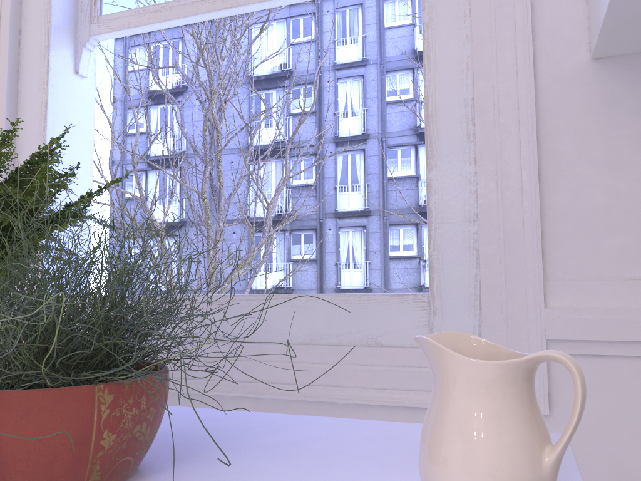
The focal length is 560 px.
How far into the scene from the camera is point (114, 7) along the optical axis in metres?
1.61

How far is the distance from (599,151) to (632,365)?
0.38 m

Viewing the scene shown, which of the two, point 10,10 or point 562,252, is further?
point 10,10

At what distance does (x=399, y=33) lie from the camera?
4659 mm

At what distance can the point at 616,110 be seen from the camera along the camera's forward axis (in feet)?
3.31

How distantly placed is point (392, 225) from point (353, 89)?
48.4 inches

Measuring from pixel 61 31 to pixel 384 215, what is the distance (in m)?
3.27

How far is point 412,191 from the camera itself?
14.8 ft

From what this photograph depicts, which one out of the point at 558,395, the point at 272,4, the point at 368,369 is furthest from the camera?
the point at 272,4

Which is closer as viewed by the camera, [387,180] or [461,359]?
[461,359]

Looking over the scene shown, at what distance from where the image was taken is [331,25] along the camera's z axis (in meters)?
4.88

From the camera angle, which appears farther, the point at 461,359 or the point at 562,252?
the point at 562,252

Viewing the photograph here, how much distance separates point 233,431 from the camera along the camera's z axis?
76cm

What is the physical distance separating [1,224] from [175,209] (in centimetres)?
452

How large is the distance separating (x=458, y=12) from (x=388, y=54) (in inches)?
146

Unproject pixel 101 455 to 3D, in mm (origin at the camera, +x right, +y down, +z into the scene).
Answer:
(-204, 200, 518)

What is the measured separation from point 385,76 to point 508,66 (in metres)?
3.75

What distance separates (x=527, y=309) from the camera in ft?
3.36

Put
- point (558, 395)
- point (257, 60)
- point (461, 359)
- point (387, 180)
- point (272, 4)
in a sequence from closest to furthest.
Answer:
point (461, 359), point (558, 395), point (272, 4), point (387, 180), point (257, 60)

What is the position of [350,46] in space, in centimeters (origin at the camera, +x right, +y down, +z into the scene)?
(26, -168, 480)

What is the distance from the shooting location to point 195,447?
2.26 ft

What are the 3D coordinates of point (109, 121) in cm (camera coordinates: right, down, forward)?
(-119, -67, 314)

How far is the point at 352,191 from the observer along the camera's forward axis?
468 centimetres
